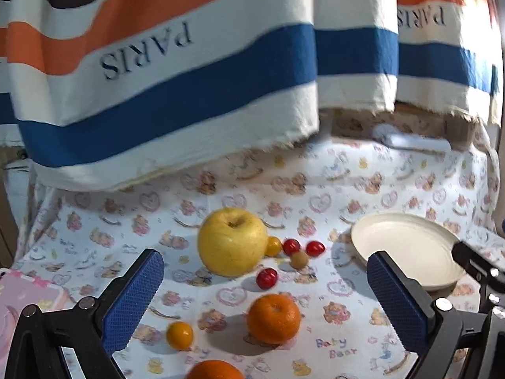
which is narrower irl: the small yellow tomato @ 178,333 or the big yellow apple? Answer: the small yellow tomato
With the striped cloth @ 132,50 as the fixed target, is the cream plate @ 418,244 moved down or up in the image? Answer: up
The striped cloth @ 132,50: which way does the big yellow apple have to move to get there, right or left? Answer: left
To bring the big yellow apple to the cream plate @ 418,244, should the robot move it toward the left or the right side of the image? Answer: right
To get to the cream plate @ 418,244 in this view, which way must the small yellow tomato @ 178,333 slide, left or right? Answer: right
